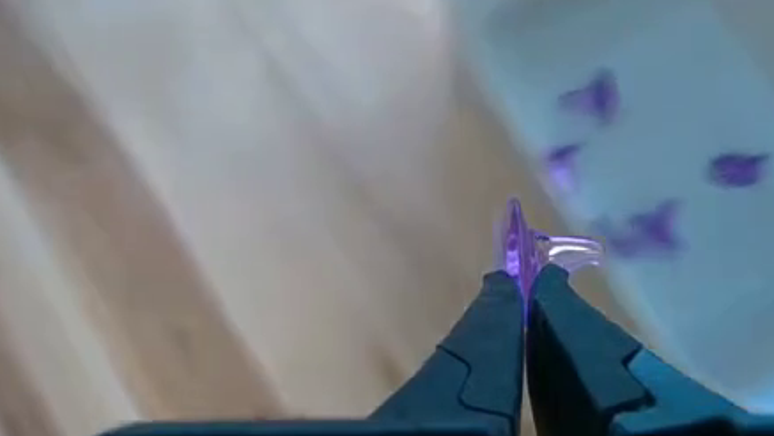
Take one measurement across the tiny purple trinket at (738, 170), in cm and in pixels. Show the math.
True size ≈ 2.7 cm
Opposite edges: (709, 170), (766, 170)
Apparent size = 766 − 709 = 57 px
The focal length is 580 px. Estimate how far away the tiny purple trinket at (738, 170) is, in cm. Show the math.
Distance = focal length × true size / apparent size = 580 × 2.7 / 57 = 27.5 cm
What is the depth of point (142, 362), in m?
0.218
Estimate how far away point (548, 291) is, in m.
0.096
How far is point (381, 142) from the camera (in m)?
0.244
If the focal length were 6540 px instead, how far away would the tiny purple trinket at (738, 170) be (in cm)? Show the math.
Distance = focal length × true size / apparent size = 6540 × 2.7 / 57 = 309.8 cm
